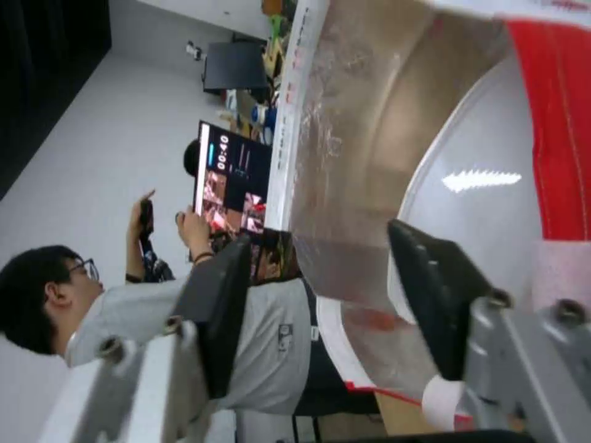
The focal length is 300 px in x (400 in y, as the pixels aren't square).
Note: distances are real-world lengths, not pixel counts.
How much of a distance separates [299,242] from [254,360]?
0.54m

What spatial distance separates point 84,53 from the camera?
4446 millimetres

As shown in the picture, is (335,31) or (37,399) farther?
(37,399)

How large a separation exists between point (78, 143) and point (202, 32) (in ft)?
8.44

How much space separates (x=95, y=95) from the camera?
4.17 m

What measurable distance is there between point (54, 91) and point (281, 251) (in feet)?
13.53

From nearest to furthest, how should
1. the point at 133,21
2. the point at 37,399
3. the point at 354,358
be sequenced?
the point at 354,358
the point at 37,399
the point at 133,21

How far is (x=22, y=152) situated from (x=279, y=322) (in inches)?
152.40

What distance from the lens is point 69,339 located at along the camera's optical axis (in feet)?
2.37

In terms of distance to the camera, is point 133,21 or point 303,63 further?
point 133,21

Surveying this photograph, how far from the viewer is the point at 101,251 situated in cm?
286.5

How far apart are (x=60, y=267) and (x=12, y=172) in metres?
3.32

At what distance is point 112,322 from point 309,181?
59.0 centimetres

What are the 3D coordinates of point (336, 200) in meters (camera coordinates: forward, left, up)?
(0.371, -0.052, 0.022)

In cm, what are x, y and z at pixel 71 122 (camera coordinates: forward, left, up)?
(375.8, 286.0, 97.2)

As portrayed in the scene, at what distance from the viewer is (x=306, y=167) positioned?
1.198 ft

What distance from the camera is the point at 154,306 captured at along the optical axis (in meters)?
0.71

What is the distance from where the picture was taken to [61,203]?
3.06 metres

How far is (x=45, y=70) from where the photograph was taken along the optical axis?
12.583 ft

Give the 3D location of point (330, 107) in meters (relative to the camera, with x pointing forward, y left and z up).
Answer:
(0.356, -0.043, 0.104)

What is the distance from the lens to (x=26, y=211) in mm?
2930

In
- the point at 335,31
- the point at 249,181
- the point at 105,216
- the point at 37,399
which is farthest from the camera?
the point at 105,216
